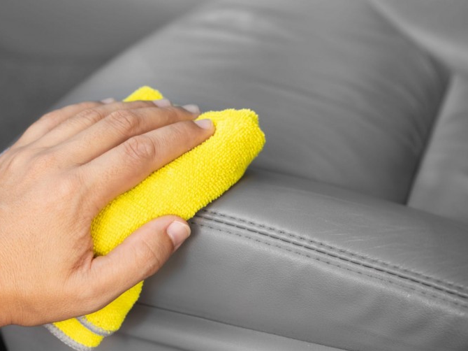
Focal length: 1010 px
From the image, the width of the folded cloth at (165, 199) is estimated at 8.1 cm.
The longest visible dimension of the folded cloth at (165, 199) is 18.0 cm.
The distance between the lens and the folded cloth at (165, 199) is 60.5 cm.
